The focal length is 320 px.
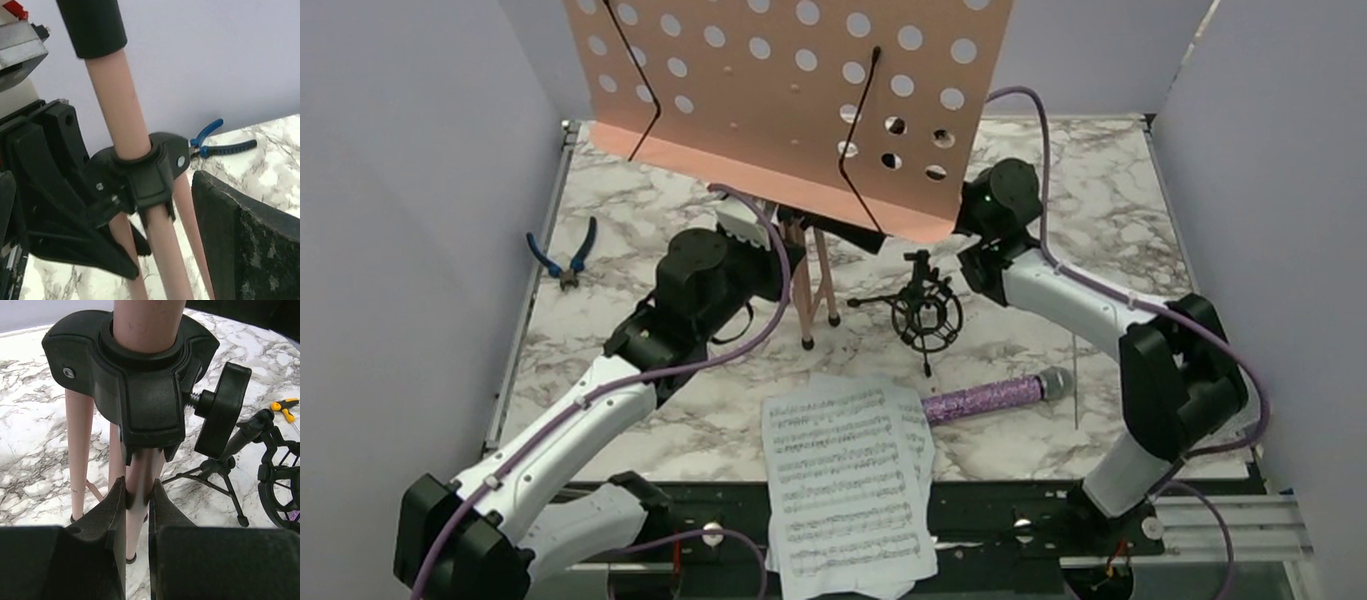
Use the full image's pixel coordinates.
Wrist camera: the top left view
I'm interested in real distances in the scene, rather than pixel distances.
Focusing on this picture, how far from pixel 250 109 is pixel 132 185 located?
64.4 cm

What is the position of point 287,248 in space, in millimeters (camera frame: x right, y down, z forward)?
(28, 20, 70)

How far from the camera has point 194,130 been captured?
2.504 feet

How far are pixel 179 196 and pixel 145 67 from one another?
1.644 feet

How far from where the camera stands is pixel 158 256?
181 millimetres

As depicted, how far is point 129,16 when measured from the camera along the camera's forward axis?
0.602 m

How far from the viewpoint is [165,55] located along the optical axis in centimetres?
65.5

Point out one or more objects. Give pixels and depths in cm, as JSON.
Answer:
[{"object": "pole", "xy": [116, 99], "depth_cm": 14.6}, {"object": "stand", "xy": [158, 174], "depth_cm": 16.3}]

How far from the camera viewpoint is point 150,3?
595mm

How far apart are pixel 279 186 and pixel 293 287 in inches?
21.20

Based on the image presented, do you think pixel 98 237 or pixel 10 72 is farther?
pixel 98 237

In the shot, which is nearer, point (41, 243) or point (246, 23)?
point (41, 243)

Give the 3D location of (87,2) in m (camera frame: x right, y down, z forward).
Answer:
(-0.024, -0.058, 0.123)

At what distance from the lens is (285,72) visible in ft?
2.353

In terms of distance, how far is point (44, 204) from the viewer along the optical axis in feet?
0.673

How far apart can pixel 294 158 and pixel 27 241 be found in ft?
1.747

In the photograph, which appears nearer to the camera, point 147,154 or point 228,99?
point 147,154

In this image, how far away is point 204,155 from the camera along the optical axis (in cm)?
66.7
